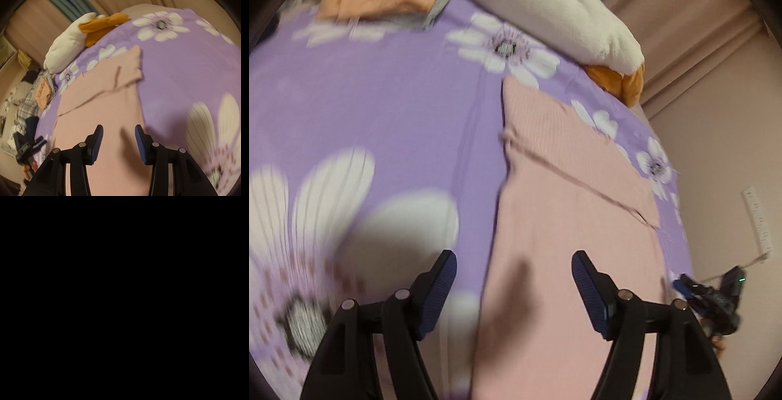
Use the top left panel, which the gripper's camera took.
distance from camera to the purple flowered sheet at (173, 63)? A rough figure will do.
7 inches

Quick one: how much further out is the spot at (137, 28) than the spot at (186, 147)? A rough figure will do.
8 inches

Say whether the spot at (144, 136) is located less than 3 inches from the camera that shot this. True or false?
false

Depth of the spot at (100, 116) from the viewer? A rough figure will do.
8 inches

